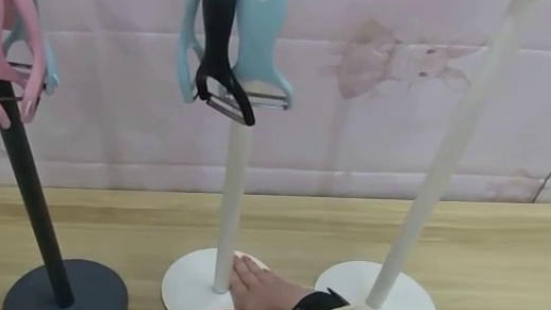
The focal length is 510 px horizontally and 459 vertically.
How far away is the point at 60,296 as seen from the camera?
1.702 feet

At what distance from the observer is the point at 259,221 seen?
70.2 centimetres

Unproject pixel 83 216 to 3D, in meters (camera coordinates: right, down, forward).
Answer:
(-0.260, 0.092, 0.662)

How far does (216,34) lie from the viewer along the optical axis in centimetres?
35.0

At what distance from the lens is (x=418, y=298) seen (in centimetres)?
60.2

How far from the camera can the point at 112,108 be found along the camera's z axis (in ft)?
2.141

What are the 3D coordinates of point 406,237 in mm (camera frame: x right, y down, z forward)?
(129, 93, 528)

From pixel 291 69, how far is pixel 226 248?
0.271m

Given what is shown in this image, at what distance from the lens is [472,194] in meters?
0.804

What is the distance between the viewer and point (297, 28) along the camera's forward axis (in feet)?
2.093

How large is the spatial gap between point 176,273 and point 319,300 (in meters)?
0.192

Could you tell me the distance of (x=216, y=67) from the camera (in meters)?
0.361

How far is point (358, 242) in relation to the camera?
692 mm

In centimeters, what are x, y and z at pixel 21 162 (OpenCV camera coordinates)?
(-20.8, 0.5, 39.7)
